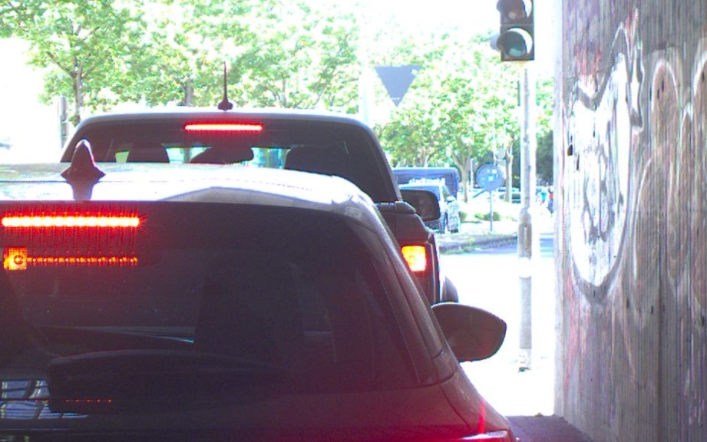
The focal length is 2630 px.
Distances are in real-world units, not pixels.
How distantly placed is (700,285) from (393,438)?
285 inches

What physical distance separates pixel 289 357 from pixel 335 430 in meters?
0.20

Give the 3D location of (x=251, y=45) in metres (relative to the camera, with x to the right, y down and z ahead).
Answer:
(-3.03, -5.16, 77.94)

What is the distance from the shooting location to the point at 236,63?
7898cm

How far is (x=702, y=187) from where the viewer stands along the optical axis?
11469 millimetres

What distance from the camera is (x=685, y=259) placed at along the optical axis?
38.6ft

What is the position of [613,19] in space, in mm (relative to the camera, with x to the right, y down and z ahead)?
(1415, -1091, 14342)

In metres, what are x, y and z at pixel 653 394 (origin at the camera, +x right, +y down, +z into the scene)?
(1.45, 0.83, 12.71)

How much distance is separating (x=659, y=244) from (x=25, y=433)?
8470 millimetres

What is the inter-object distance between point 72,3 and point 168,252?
6246 centimetres

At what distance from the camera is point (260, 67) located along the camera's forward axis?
78994 mm

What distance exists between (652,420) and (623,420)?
104 cm

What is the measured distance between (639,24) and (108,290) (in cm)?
880

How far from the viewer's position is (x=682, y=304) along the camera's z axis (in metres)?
11.9

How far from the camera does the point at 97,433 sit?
437 centimetres

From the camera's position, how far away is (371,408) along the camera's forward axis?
14.8 ft

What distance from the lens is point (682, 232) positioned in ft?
38.9

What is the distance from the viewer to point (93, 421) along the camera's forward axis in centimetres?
434
